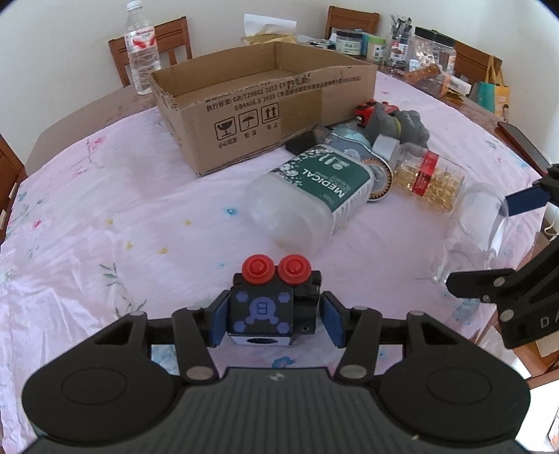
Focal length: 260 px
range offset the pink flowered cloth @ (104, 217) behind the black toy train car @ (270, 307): 3.3 inches
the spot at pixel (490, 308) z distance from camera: 5.6 inches
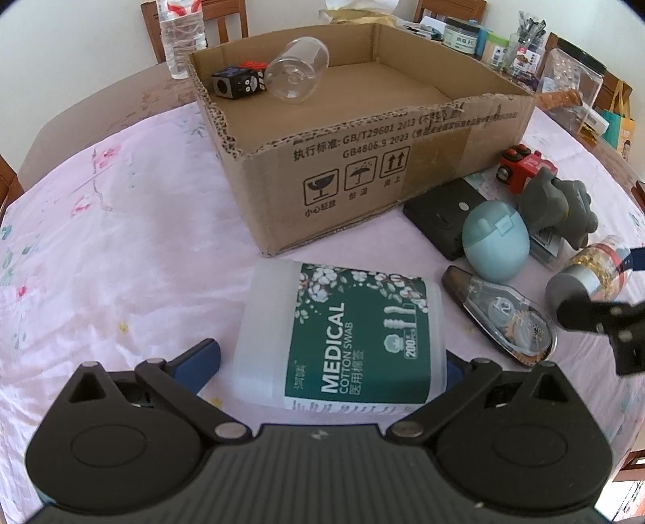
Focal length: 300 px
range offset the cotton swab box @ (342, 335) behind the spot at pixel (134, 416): 2.2 inches
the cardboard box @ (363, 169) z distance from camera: 6.1 inches
